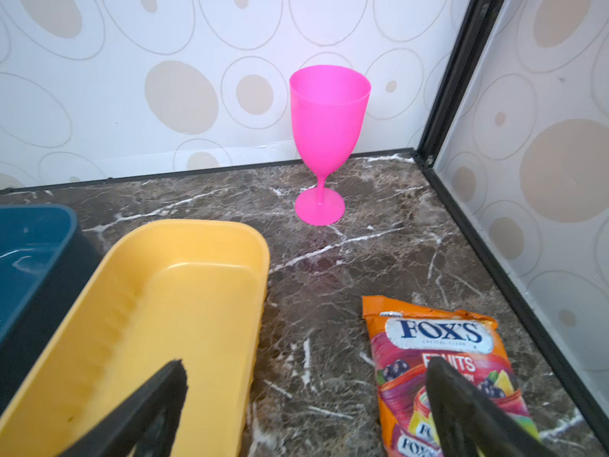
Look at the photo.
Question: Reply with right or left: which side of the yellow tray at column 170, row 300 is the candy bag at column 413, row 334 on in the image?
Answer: Right.

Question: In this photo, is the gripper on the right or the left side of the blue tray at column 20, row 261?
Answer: Right.

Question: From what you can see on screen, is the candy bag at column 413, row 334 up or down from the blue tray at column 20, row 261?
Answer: Down.

